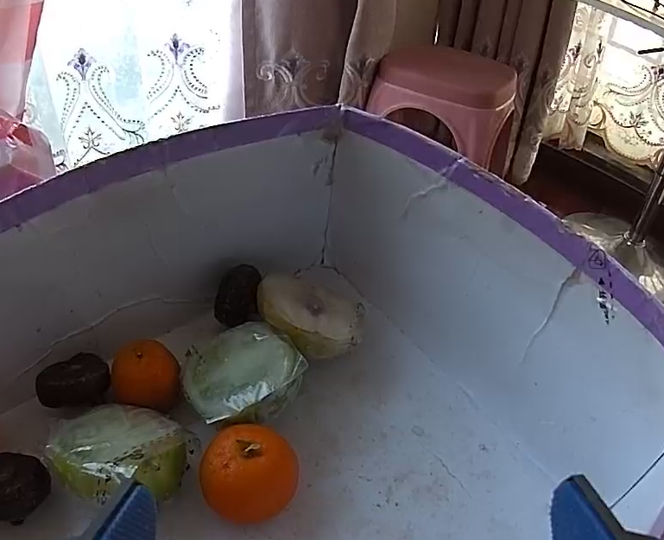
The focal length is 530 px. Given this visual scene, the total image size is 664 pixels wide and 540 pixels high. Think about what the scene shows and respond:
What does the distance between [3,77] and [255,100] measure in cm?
77.5

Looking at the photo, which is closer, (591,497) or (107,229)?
(591,497)

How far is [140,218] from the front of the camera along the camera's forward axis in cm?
26.1

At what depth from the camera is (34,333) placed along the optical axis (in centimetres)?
24.7

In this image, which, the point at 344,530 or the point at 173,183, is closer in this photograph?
the point at 344,530

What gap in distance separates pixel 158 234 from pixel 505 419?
8.28 inches

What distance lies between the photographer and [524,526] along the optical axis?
226 mm

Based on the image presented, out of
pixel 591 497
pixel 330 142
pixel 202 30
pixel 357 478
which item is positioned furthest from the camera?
pixel 202 30

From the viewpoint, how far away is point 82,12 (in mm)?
874

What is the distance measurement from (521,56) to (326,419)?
130.1 cm

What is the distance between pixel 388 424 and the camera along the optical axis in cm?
26.8

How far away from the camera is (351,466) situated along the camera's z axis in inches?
9.78

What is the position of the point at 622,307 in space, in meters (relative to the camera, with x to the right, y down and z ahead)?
(0.123, 0.013, 0.202)

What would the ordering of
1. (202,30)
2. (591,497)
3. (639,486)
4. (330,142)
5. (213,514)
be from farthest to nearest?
(202,30)
(330,142)
(213,514)
(639,486)
(591,497)

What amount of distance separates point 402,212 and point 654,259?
1386mm

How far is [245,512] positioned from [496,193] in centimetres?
18.4

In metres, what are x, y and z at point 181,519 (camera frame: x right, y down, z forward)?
(-0.071, 0.113, 0.219)

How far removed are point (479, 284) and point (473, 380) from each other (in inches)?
2.22

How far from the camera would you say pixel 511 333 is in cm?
25.5

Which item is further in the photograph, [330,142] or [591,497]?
[330,142]

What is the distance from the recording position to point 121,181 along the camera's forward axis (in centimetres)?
24.5

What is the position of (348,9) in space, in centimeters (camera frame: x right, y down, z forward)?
(2.8, -52.7, 98.1)

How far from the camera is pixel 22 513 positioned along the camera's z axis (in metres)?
0.196
